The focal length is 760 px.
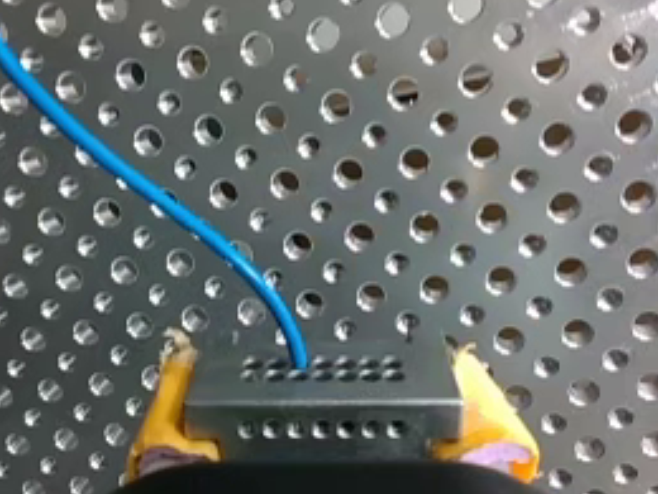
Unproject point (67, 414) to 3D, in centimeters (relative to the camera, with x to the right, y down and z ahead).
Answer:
(-9.4, 6.0, 27.0)

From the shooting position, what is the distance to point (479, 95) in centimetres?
21.9

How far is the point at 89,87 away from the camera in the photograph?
23.4 centimetres

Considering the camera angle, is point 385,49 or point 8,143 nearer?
point 385,49

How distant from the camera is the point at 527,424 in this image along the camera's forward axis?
24.5 cm

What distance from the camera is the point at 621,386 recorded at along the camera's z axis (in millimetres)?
237

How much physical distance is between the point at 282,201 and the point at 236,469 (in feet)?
0.50

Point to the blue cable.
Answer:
(150, 193)

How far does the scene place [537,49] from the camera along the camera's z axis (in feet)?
0.70

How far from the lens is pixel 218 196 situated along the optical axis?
242mm

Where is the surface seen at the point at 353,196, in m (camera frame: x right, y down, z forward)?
(0.007, -0.015, 0.232)

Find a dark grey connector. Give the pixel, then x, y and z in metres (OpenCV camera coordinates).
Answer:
(327, 396), at (0.000, 0.023, 0.118)

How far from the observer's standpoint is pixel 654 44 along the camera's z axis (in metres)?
0.21

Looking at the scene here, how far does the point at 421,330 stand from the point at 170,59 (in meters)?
0.11

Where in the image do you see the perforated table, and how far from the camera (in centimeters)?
[593, 143], 21.8 centimeters

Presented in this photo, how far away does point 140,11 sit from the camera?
0.23 m

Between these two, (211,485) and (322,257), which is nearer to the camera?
(211,485)

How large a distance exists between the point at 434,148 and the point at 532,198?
0.106ft

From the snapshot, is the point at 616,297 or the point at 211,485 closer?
the point at 211,485

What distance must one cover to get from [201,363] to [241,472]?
43 millimetres
